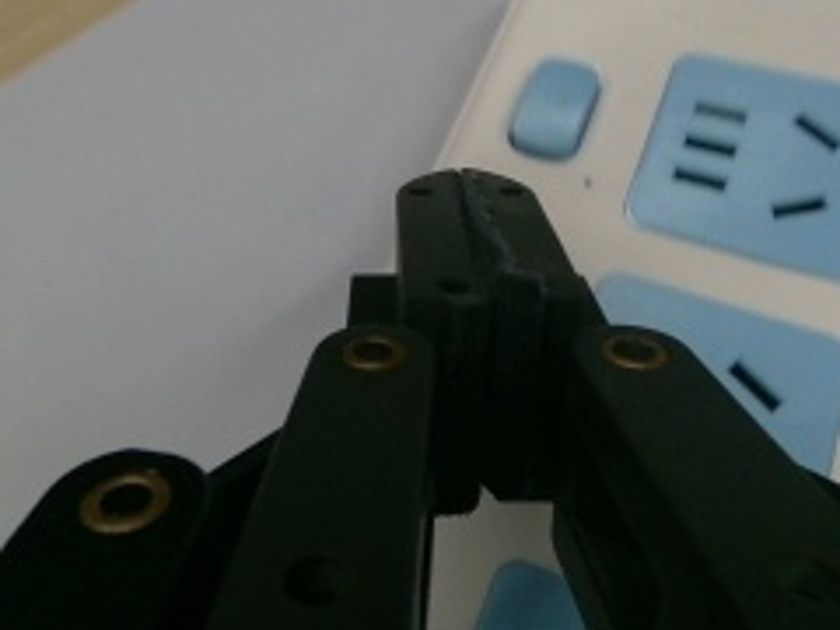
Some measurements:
The camera sees the white power strip at a depth of 12 centimetres.
Measured from the camera, the blue switch located at [558, 96] is 13 centimetres away.
